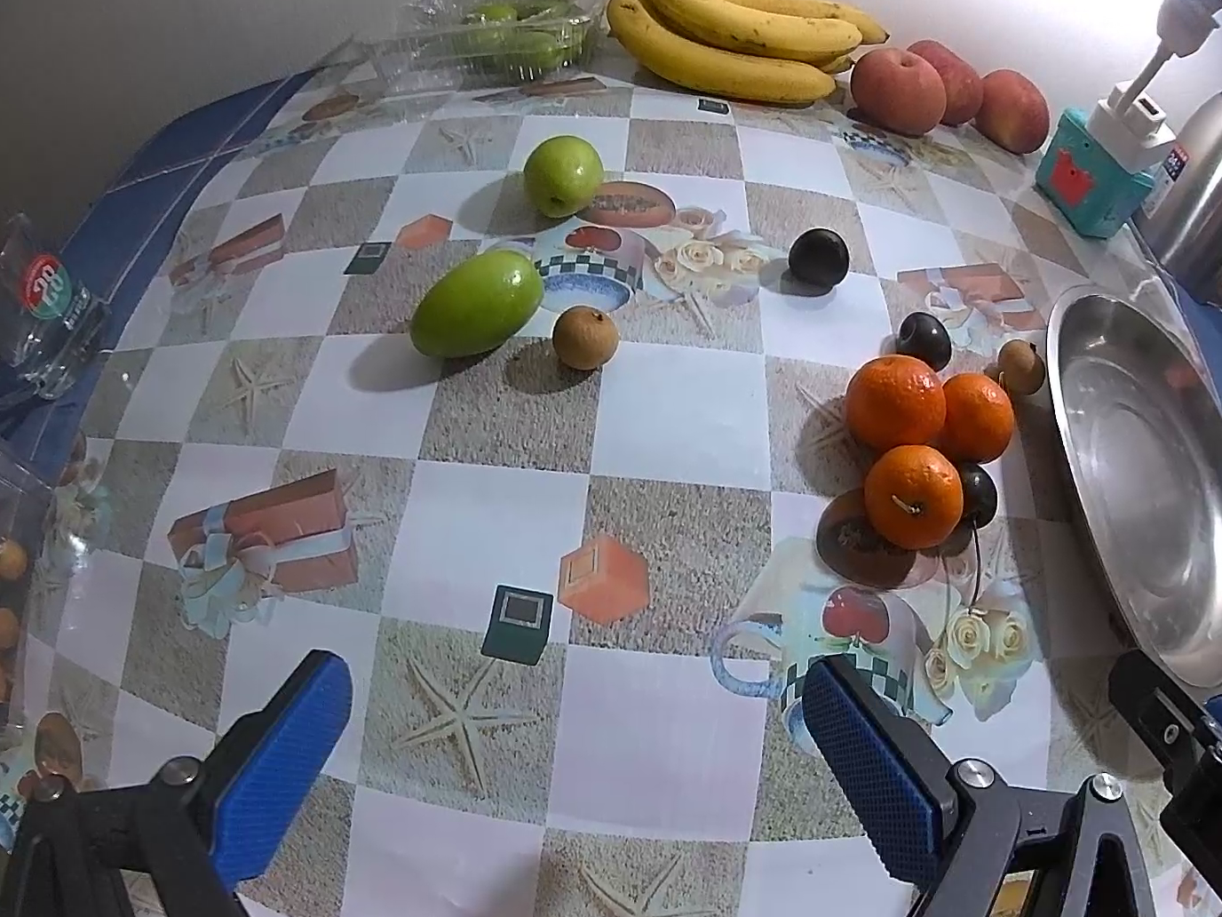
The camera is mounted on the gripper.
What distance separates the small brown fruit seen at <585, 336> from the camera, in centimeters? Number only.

19.7

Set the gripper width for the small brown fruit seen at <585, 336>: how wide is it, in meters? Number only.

0.025

